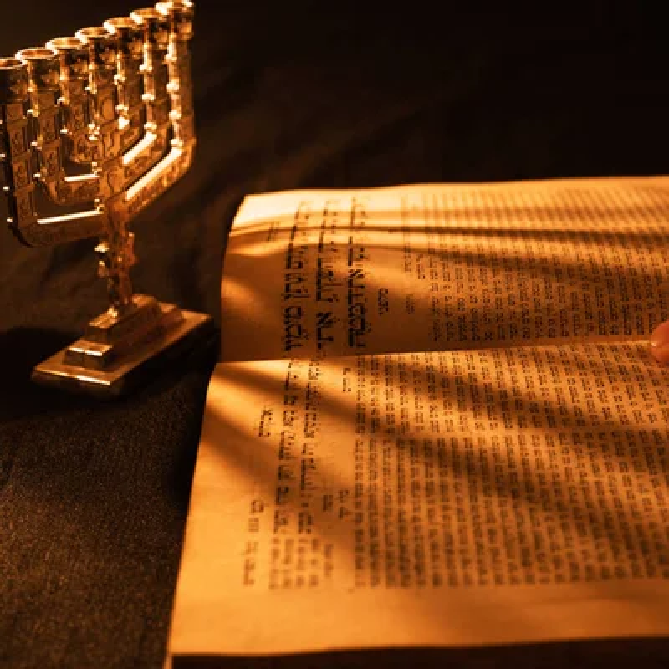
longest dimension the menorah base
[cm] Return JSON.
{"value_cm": 5.5}

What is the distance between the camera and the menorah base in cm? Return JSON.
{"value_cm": 53.5}

